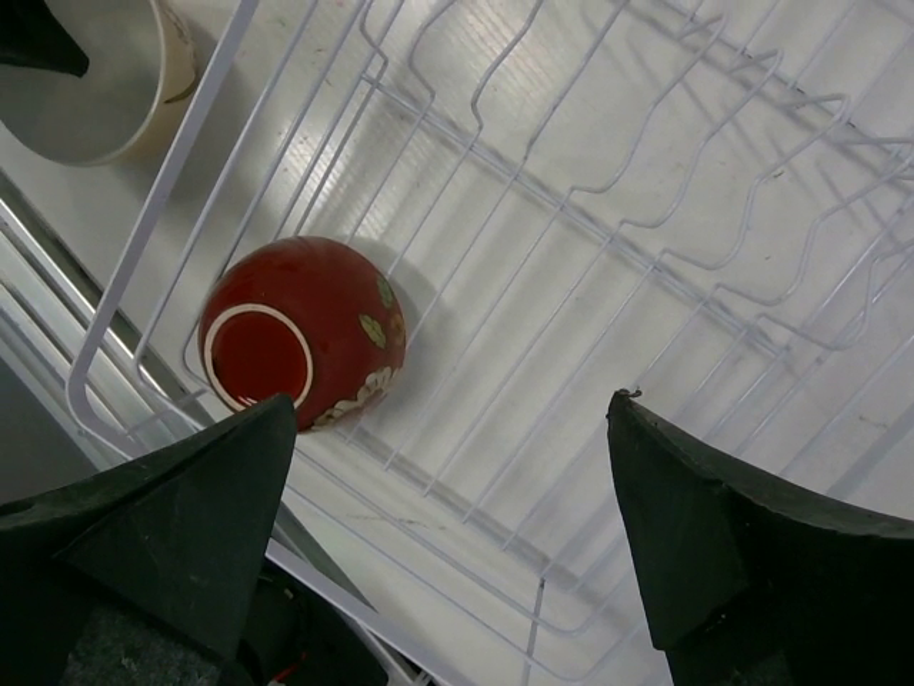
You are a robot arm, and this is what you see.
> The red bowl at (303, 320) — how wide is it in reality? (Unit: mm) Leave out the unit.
104
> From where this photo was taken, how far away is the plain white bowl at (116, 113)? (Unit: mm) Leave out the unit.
339
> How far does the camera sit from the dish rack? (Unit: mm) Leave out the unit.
314
